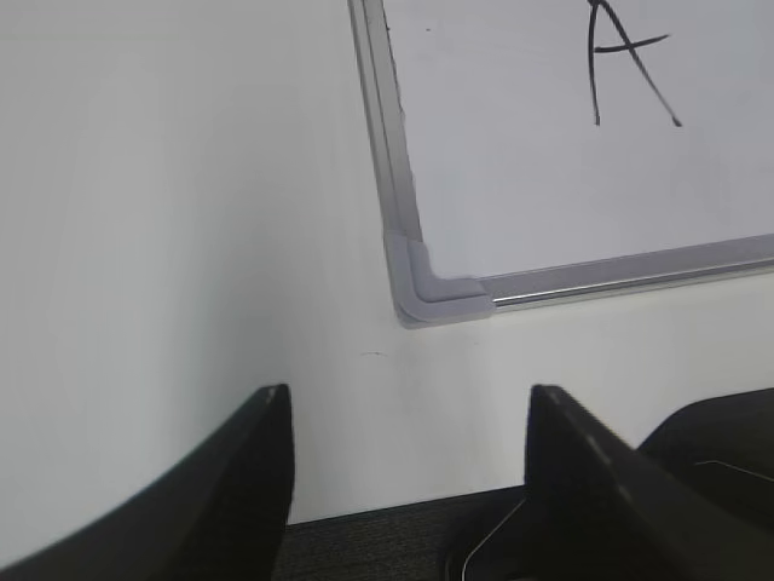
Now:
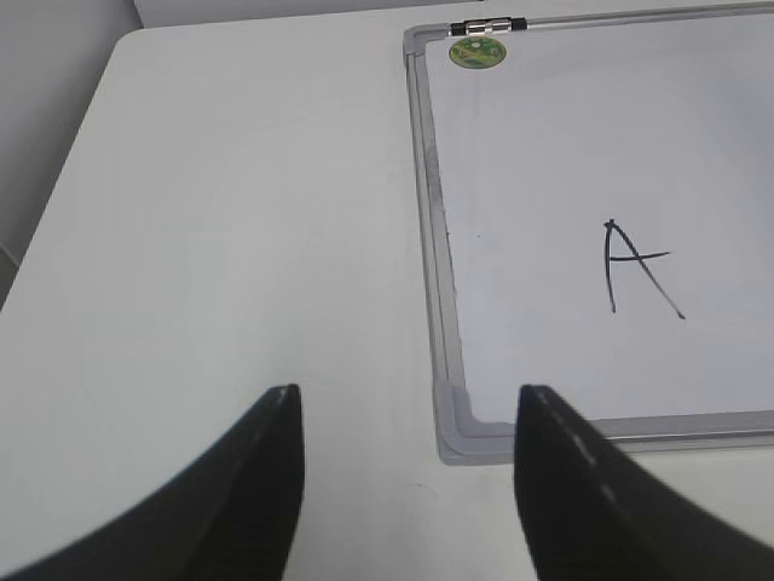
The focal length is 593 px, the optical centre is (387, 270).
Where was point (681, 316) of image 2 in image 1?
[677, 123]
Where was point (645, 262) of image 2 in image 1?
[637, 51]
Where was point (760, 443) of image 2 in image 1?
[751, 272]
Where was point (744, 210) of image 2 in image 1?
out of view
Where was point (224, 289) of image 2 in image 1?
[104, 130]
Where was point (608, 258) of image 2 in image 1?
[593, 49]
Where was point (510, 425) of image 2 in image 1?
[476, 278]
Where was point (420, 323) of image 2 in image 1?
[362, 159]
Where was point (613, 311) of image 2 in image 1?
[596, 122]
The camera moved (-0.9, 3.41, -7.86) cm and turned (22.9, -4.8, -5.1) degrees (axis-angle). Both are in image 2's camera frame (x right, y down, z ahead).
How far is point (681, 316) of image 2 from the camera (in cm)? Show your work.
Match in image 1: (677, 123)
Lens distortion: small
Corrected for the turn = (677, 123) rotated by (-22.9, 4.8, 5.1) degrees = (740, 392)
Shift in y = 392 - 316 = 76 px
Pixels from centre = 392 - 270 = 122 px
Depth = (focal length × move down - pixels from centre × move ahead) / shift = (593 × 3.41 - 122 × (-7.86)) / 76 = (2022.13 - (-958.92)) / 76 = 2981.05 / 76 = 39.2 cm
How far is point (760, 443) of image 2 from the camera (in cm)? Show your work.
Match in image 1: (751, 272)
Lens distortion: small
Corrected for the turn = (751, 272) rotated by (-22.9, 4.8, 5.1) degrees = (853, 573)
Shift in y = 573 - 443 = 130 px
Pixels from centre = 573 - 270 = 303 px
Depth = (focal length × move down - pixels from centre × move ahead) / shift = (593 × 3.41 - 303 × (-7.86)) / 130 = (2022.13 - (-2381.58)) / 130 = 4403.71 / 130 = 33.9 cm
